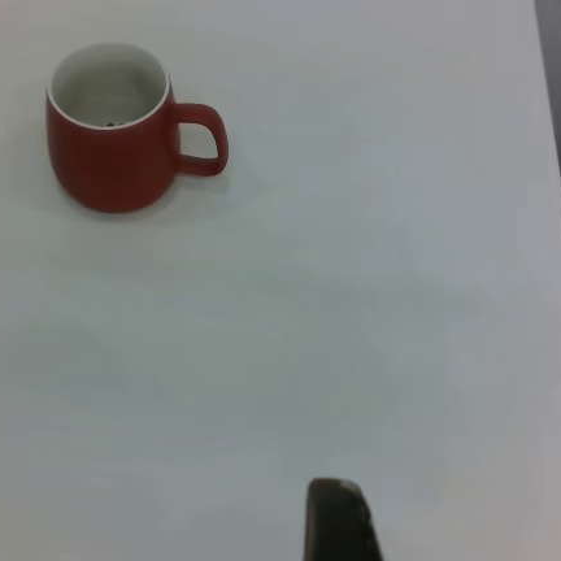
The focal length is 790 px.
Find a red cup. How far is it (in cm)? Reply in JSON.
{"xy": [130, 129], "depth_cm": 49.9}
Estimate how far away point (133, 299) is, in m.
0.542
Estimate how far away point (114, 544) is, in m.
0.460
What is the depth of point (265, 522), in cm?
46.8
